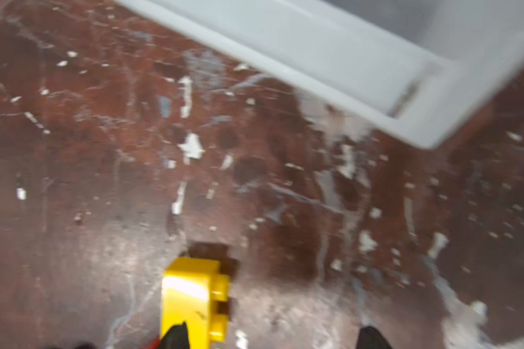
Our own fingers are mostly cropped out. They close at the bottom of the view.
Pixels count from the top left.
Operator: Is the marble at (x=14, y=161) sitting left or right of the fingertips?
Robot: Left.
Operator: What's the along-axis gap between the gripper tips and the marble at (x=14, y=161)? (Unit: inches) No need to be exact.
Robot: Roughly 3 in.
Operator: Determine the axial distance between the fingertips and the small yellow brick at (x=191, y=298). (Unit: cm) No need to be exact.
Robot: Roughly 3 cm.
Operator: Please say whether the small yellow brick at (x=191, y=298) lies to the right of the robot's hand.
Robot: Nope.
